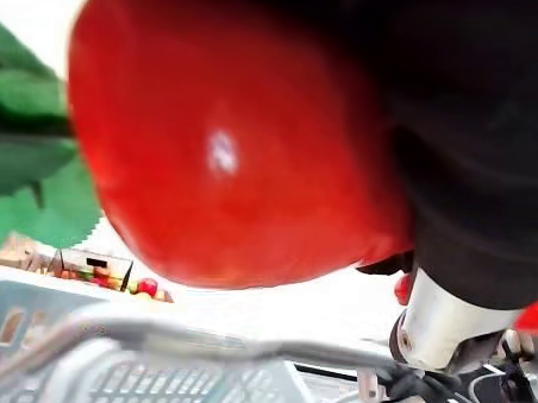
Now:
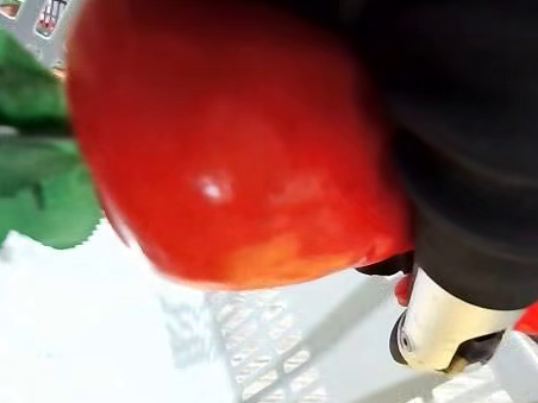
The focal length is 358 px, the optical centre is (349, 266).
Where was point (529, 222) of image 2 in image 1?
on the gripper
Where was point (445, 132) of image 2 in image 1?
on the gripper
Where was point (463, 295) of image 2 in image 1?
on the gripper
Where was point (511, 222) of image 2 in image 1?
on the gripper
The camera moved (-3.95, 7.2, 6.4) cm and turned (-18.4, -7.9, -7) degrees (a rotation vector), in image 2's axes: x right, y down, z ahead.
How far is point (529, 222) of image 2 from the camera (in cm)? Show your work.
In image 1: it moves with the camera, so can't triangulate
Depth ≈ 6.2 cm
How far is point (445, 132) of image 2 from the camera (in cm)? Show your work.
In image 1: it moves with the camera, so can't triangulate
Depth ≈ 5.6 cm
